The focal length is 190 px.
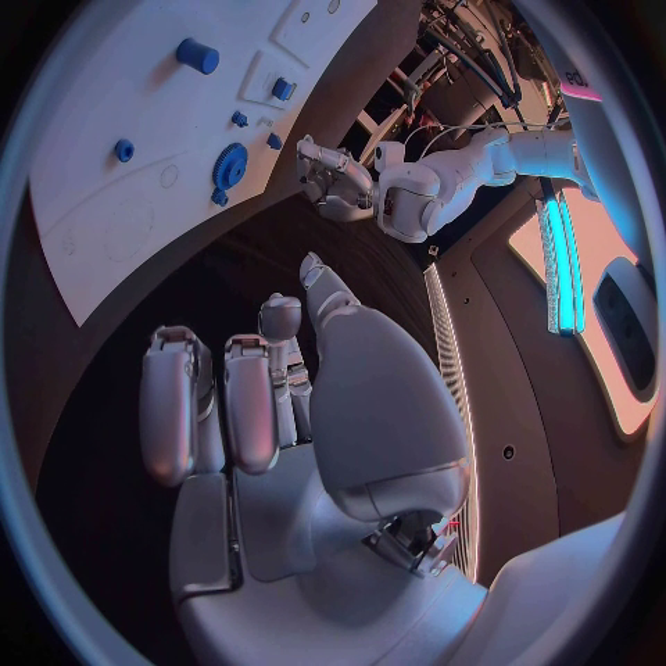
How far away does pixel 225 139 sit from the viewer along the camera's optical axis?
167 mm

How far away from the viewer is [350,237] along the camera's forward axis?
64.89 inches

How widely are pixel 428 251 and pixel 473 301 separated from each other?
47.65 inches

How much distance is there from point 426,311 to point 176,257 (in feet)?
7.96

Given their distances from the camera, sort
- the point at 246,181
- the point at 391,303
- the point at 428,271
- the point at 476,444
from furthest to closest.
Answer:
the point at 428,271, the point at 391,303, the point at 476,444, the point at 246,181

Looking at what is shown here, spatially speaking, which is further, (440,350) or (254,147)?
(440,350)

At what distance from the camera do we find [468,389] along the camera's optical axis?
4.328ft

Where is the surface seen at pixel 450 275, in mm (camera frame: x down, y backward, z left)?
(-632, -2220, -1694)

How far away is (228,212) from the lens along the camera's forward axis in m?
0.31

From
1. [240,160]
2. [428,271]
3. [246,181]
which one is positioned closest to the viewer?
[240,160]

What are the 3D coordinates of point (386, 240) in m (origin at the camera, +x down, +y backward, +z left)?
(-0.946, -2.235, -0.758)

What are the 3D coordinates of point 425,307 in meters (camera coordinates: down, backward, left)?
(-0.256, -2.181, -1.239)

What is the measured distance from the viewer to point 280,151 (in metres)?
0.32

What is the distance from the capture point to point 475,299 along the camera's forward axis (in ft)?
5.49

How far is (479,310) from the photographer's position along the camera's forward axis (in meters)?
1.57

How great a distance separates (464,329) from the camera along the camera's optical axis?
64.76 inches

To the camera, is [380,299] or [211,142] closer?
[211,142]

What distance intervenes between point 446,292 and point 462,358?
0.94m

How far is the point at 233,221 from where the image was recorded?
1.147 ft

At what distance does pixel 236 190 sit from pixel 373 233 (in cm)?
206.9

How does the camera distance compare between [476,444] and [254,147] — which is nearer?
[254,147]

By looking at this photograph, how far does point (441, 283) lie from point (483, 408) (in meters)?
1.60

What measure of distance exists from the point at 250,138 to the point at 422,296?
248.7 centimetres
